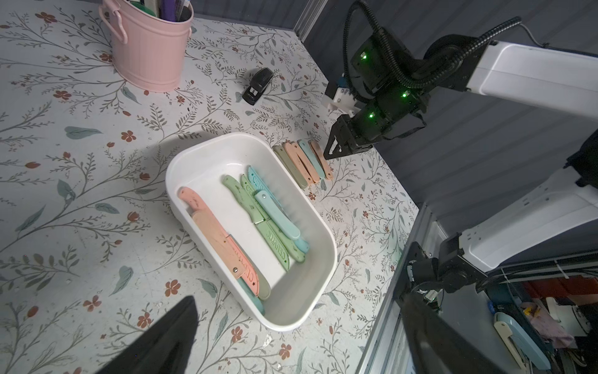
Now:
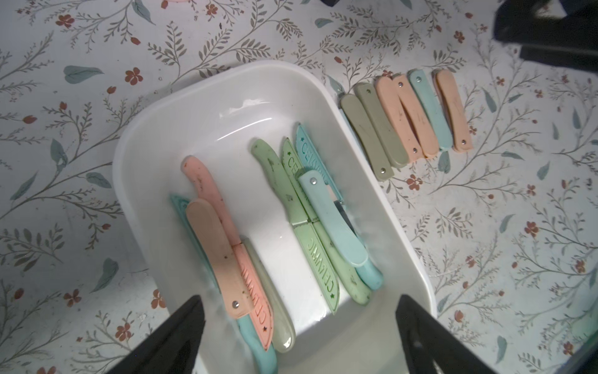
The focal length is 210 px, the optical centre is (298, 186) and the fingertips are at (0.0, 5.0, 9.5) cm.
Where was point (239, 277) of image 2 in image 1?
[234, 253]
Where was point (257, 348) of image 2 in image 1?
[251, 297]
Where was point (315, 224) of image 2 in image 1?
[268, 221]
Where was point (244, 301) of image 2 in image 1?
[239, 267]
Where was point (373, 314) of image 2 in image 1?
[308, 265]
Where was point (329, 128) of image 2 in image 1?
[272, 168]
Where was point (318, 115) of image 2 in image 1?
[264, 161]
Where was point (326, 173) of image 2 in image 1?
[269, 192]
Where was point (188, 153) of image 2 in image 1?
[181, 185]
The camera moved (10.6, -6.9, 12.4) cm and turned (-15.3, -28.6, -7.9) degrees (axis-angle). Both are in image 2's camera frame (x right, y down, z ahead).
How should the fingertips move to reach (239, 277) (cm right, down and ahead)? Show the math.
In image 1: (234, 253)
Lens distortion: small
With the camera's turn undone = (234, 253) rotated by (15.3, 28.6, 7.9) degrees = (338, 191)
Parallax in x = 338 − 239 = 99 px
Pixels from centre = 338 − 298 = 40 px
Depth = (focal length × move right − pixels from centre × move ahead) / parallax = (210 × 10.6 − 40 × 12.4) / 99 = (2226 − 496) / 99 = 1730 / 99 = 17.5 cm
Right of the camera ≈ -4.9 cm
Down from the camera ≈ 7.1 cm
From the fingertips = (right, down, depth) − fingertips = (-4.9, 7.1, 17.5) − (0.0, 5.0, 9.5) = (-4.9, 2.1, 8.0) cm
Between the fingers? no
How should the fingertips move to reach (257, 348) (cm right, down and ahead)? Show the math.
In image 1: (251, 297)
Lens distortion: small
With the camera's turn undone = (251, 297) rotated by (15.3, 28.6, 7.9) degrees = (348, 233)
Parallax in y = 233 − 348 = -115 px
Pixels from centre = 233 − 186 = 47 px
Depth = (focal length × move down − pixels from centre × move ahead) / parallax = (210 × (-6.9) − 47 × 12.4) / (-115) = (-1449 − 582.8) / (-115) = -2031.8 / (-115) = 17.7 cm
Right of the camera ≈ -3.5 cm
Down from the camera ≈ 12.8 cm
From the fingertips = (right, down, depth) − fingertips = (-3.5, 12.8, 17.7) − (0.0, 5.0, 9.5) = (-3.5, 7.8, 8.2) cm
Between the fingers? no
